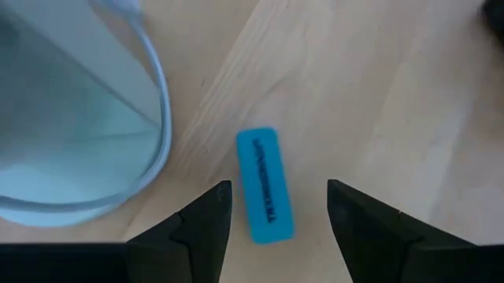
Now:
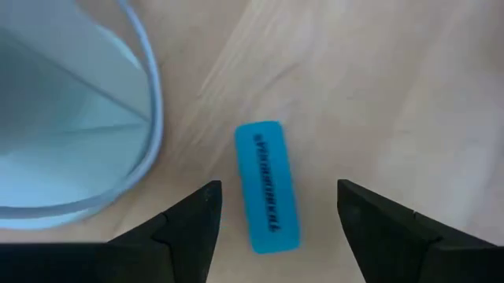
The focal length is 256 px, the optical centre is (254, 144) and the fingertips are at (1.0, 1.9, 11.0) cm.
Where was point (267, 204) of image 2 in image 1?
[265, 199]
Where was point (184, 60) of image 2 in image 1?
[189, 74]
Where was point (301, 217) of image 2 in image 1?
[294, 211]
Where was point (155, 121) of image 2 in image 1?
[165, 128]
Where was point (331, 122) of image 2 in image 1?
[318, 127]
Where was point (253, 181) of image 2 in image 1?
[253, 179]
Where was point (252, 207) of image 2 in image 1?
[252, 202]
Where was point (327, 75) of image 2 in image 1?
[315, 86]
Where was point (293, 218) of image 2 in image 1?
[287, 212]
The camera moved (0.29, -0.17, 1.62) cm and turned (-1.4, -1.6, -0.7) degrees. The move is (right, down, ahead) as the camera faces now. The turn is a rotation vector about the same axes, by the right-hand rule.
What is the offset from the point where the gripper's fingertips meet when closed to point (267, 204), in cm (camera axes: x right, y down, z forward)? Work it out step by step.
Same point in image 1: (265, 199)
Lens distortion: small
Corrected for the turn = (265, 199) rotated by (1.4, 1.6, 0.7) degrees = (271, 193)
Shift in y = 193 - 204 = -11 px
Pixels from centre = 193 - 144 = 49 px
Depth = (focal length × move down - pixels from centre × move ahead) / shift = (256 × (-0.17) - 49 × 1.62) / (-11) = (-43.52 - 79.38) / (-11) = -122.9 / (-11) = 11.2 cm
Right of the camera = (x - centre x) × depth / focal length = (267 - 254) × 11.2 / 256 = 0.6 cm
Down from the camera = (y - centre y) × depth / focal length = (204 - 144) × 11.2 / 256 = 2.6 cm
Offset = (right, down, depth) - fingertips = (0.6, 2.6, 11.2) - (1.0, 1.9, 11.0) = (-0.4, 0.7, 0.2) cm
If I closed now, would that point be between the fingertips? yes
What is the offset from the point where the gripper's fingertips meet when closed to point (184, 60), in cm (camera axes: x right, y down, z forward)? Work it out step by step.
Same point in image 1: (189, 74)
Lens distortion: small
Corrected for the turn = (189, 74) rotated by (1.4, 1.6, 0.7) degrees = (197, 67)
Shift in x = 197 - 184 = 13 px
Pixels from centre = 197 - 254 = -57 px
Depth = (focal length × move right - pixels from centre × move ahead) / shift = (256 × 0.29 - (-57) × 1.62) / 13 = (74.24 - (-92.34)) / 13 = 166.58 / 13 = 12.8 cm
Right of the camera = (x - centre x) × depth / focal length = (184 - 254) × 12.8 / 256 = -3.5 cm
Down from the camera = (y - centre y) × depth / focal length = (60 - 144) × 12.8 / 256 = -4.2 cm
Offset = (right, down, depth) - fingertips = (-3.5, -4.2, 12.8) - (1.0, 1.9, 11.0) = (-4.5, -6.1, 1.8) cm
If I closed now, would that point be between the fingertips? no
